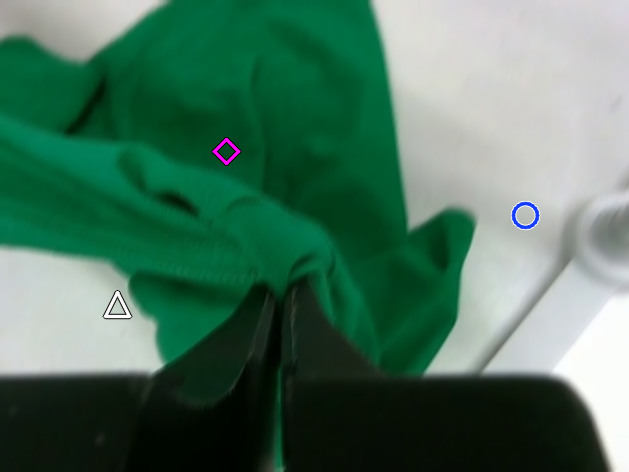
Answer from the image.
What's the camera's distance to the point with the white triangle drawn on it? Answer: I'd estimate 406mm.
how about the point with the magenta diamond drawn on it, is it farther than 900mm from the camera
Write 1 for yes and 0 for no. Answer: 0
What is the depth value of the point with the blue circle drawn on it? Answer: The camera is 338mm from the point with the blue circle drawn on it.
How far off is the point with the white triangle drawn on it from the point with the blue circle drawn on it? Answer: My estimate is 311mm.
